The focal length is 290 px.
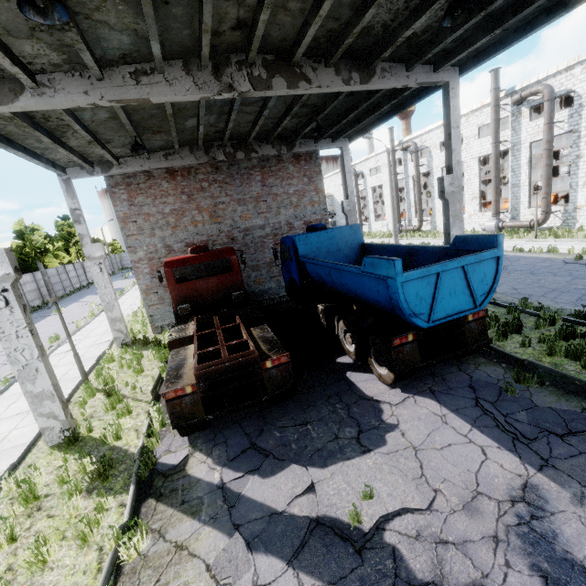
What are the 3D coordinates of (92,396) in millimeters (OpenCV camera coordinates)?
(-6441, 3301, 9391)

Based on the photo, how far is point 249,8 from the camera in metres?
5.79

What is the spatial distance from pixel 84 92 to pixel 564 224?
98.4 feet

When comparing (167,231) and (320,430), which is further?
(167,231)

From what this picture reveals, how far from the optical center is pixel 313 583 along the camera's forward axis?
12.0 feet

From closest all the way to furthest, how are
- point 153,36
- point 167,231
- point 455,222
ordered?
point 153,36, point 455,222, point 167,231

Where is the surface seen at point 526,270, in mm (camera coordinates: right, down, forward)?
(11403, -1093, 14281)

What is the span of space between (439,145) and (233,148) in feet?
88.1

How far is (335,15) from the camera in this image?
627 centimetres

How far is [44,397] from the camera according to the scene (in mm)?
7133

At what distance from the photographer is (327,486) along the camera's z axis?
15.9 feet

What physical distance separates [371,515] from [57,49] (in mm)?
9724

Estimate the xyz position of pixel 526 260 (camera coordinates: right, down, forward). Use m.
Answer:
(12.77, -1.77, 15.99)

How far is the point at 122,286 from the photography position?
37219 millimetres

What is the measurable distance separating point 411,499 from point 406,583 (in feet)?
3.52

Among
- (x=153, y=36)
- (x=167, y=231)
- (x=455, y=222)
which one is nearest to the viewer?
(x=153, y=36)

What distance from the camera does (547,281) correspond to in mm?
12359

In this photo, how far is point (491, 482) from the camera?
449 cm

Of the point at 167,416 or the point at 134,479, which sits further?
the point at 167,416

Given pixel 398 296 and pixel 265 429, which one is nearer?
pixel 398 296

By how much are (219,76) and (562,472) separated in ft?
33.5

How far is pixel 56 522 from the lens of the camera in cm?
517

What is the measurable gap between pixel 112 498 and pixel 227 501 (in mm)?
2351
